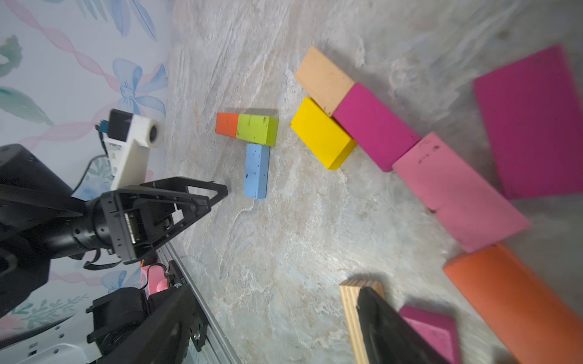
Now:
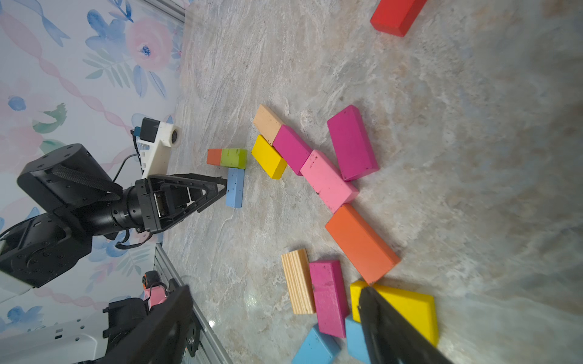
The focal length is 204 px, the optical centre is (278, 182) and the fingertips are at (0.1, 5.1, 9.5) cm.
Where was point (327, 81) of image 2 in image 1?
[464, 0]
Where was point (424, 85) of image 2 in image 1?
out of view
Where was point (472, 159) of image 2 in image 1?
out of view
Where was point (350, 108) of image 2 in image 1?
[551, 55]
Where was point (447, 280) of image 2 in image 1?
out of view
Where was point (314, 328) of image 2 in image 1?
out of view
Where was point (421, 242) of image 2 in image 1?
out of view
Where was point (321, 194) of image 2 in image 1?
[440, 214]
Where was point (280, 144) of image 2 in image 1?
[350, 115]
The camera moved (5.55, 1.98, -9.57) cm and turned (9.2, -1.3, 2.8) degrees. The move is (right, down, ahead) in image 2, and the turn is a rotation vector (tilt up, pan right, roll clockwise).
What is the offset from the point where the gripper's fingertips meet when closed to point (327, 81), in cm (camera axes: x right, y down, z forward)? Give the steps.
Same point in image 1: (464, 0)
Lens distortion: small
With the camera's turn undone = (464, 0) rotated by (-9.2, 1.3, -2.8) degrees = (442, 42)
Disparity in x = 442 - 327 = 115 px
Pixels from centre = 442 - 278 = 164 px
Depth = (focal length * move right - pixels from centre * move ahead) / disparity = (204 * 5.55 - 164 * (-9.57)) / 115 = (1132.2 - (-1569.48)) / 115 = 2701.68 / 115 = 23.5 cm
Right of the camera ≈ 5.6 cm
Down from the camera ≈ -10.9 cm
Offset = (right, down, depth) - fingertips = (5.6, -10.9, 23.5) - (0.1, 5.1, 9.5) = (5.5, -16.0, 14.0) cm
Would closing now pinch that exact spot? no
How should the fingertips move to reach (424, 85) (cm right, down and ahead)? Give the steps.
Same point in image 1: out of view, so can't triangulate
Estimated depth ≈ 16.4 cm
Right of the camera ≈ 11.7 cm
Down from the camera ≈ -7.2 cm
Offset = (right, down, depth) - fingertips = (11.7, -7.2, 16.4) - (0.1, 5.1, 9.5) = (11.6, -12.3, 6.9) cm
Would closing now pinch that exact spot? no
